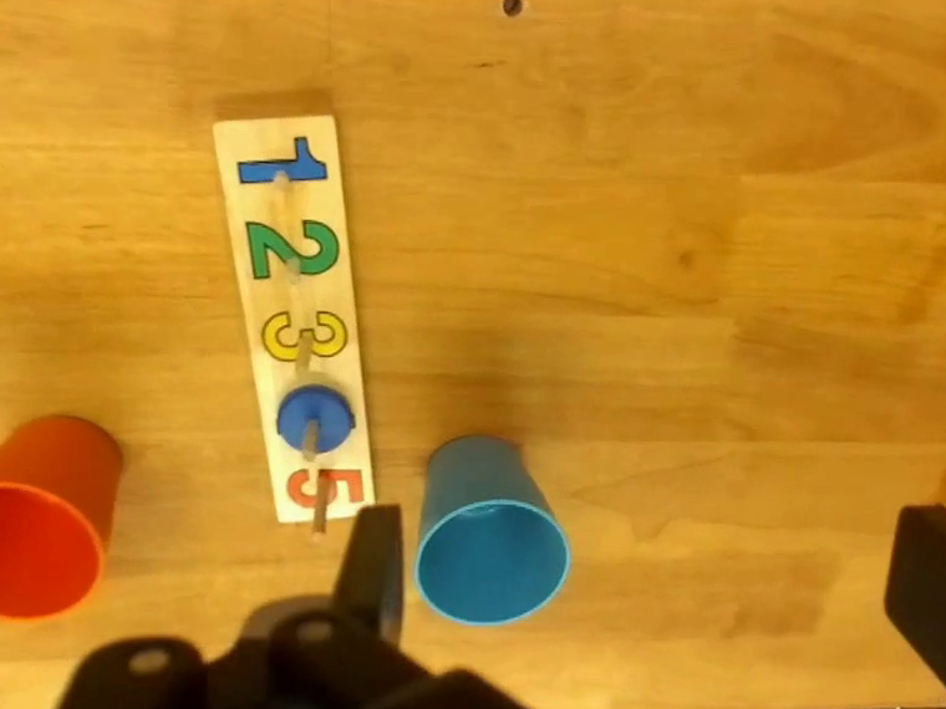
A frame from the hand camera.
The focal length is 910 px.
Prompt: Should a gripper that must stay clear of the blue cup at (494,547) avoid moving left from the orange cup at (19,526), as seen by the camera?
[A] no
[B] yes
Response: A

Prompt: If the blue cup at (494,547) were shoved straight away from the orange cup at (19,526), which way would it slide in the camera's view, left or right?
[A] left
[B] right
Response: B

Prompt: If a waterline drawn on the image rose steadily from its bottom edge, which of the blue cup at (494,547) or the blue disc at (313,402) would it reach first?
[A] the blue cup
[B] the blue disc
Response: A

